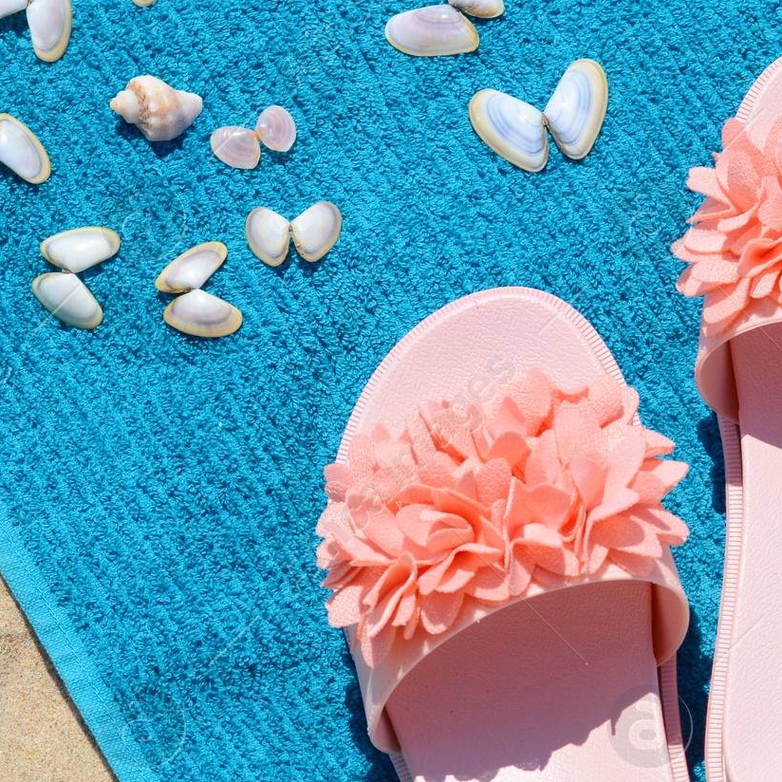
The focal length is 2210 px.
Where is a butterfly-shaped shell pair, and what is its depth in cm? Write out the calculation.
Location: (544, 123)
Edges: (483, 138), (605, 99)
Apparent span = √((605 − 483)² + (138 − 99)²) = 128 px
Real span ≈ 4.0 cm
Distance = focal length × real span ÷ apparent span = 2210 × 4.0 ÷ 128 = 69.1 cm
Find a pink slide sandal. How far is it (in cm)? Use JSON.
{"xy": [544, 711], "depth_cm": 66.4}
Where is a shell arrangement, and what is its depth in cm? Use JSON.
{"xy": [273, 121], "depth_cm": 69.7}
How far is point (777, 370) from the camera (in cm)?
66.5
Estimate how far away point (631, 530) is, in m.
0.621
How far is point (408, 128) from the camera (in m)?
0.697
